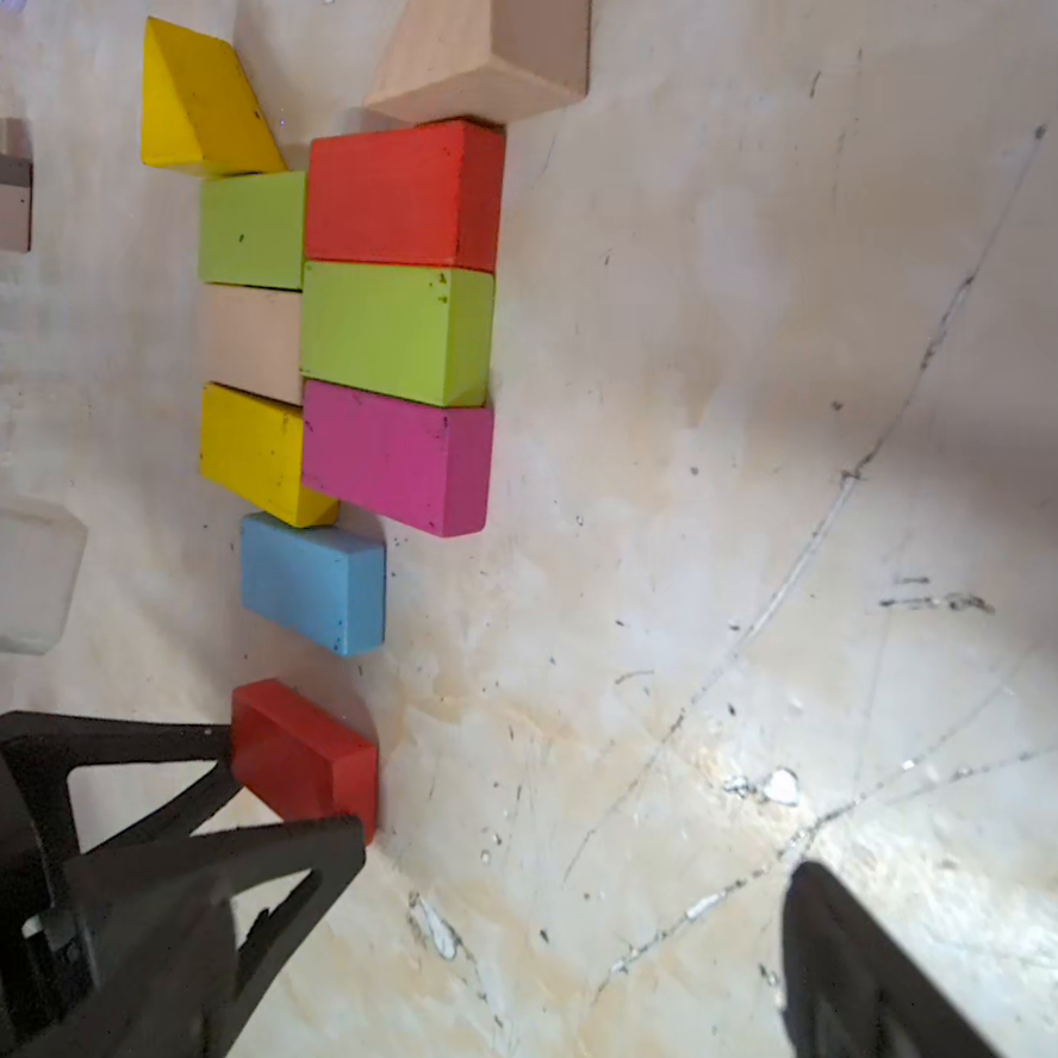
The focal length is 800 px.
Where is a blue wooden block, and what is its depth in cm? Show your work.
Position in the image: (313, 577)
Endpoints: (302, 634), (323, 528)
Span in the image = sqrt((323 - 302)^2 + (634 - 528)^2) = 108 px
Physical span: about 3.1 cm
Depth = focal length * physical span / span in the image = 800 * 3.1 / 108 = 23.0 cm
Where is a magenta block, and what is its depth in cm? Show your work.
Position in the image: (402, 458)
Endpoints: (385, 516), (403, 400)
Span in the image = sqrt((403 - 385)^2 + (516 - 400)^2) = 117 px
Physical span: about 2.8 cm
Depth = focal length * physical span / span in the image = 800 * 2.8 / 117 = 19.1 cm
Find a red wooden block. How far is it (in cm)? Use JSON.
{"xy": [402, 190], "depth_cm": 19.1}
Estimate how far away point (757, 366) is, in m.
0.149
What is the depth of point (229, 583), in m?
0.294
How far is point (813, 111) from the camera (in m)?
0.139
